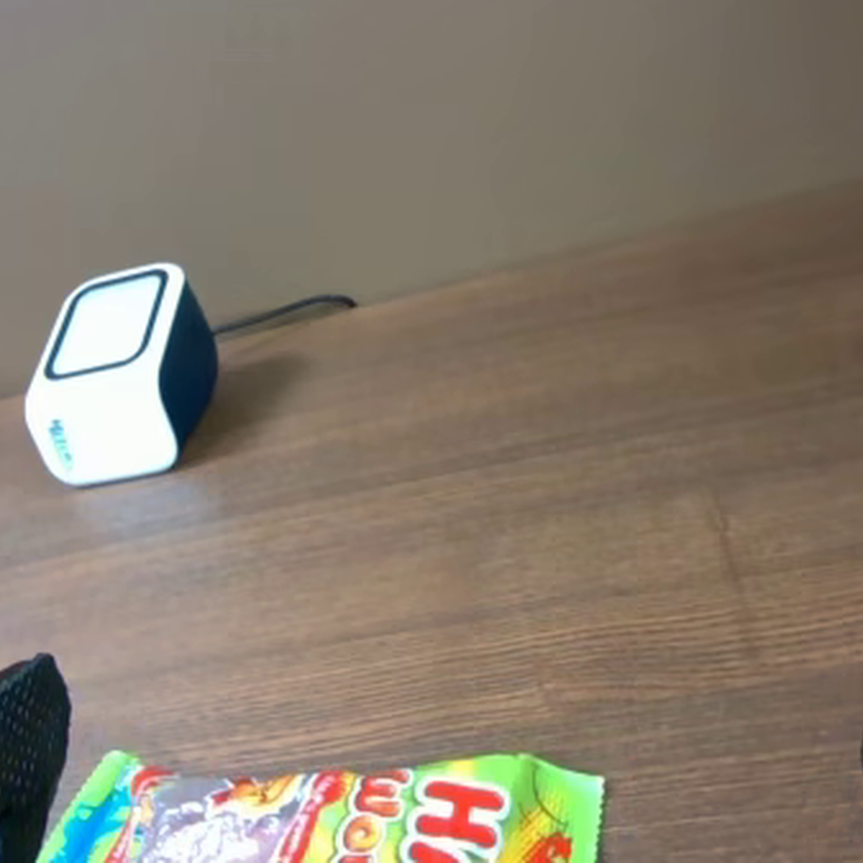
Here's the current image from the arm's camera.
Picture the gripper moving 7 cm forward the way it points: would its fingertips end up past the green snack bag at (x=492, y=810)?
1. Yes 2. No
2.
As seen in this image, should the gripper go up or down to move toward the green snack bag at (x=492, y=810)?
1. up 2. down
2.
